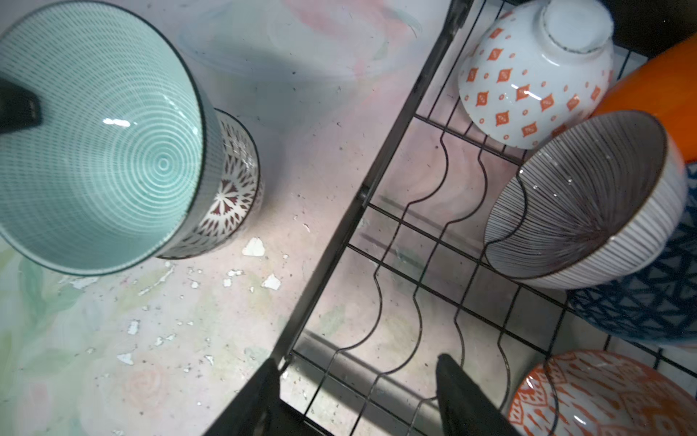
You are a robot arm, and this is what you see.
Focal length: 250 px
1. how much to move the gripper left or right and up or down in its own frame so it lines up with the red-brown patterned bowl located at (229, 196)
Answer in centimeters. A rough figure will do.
8 to the left / 3 up
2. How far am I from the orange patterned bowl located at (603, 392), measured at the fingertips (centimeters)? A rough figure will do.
20
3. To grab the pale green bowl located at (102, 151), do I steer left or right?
left
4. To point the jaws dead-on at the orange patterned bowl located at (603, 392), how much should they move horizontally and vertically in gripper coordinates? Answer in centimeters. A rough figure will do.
17 to the right / 8 down
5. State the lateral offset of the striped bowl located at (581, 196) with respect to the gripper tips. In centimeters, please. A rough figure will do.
17 to the right
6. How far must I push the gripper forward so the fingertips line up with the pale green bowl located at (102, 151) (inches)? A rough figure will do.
4
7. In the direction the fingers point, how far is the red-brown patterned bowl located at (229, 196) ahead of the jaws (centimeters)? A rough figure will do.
10
